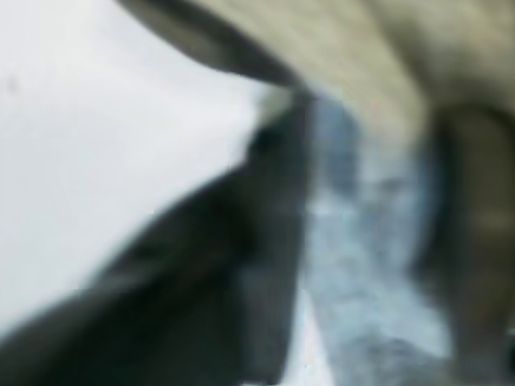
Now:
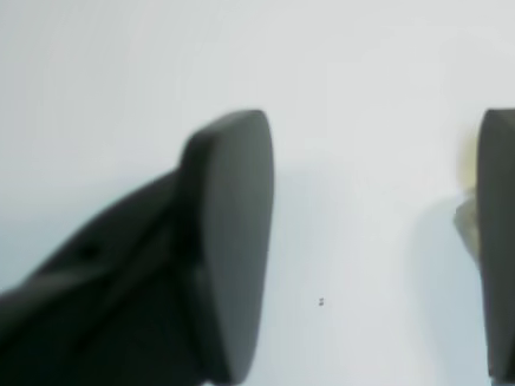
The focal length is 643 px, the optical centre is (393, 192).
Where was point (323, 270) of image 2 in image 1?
out of view
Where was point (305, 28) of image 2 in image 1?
out of view
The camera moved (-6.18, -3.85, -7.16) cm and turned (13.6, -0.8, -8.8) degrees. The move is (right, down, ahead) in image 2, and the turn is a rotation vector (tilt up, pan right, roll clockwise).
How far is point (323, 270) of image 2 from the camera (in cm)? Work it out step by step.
Match in image 1: out of view, so can't triangulate
Estimated depth ≈ 22.1 cm
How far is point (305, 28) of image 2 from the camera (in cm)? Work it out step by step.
Match in image 1: out of view, so can't triangulate
Estimated depth ≈ 20.2 cm
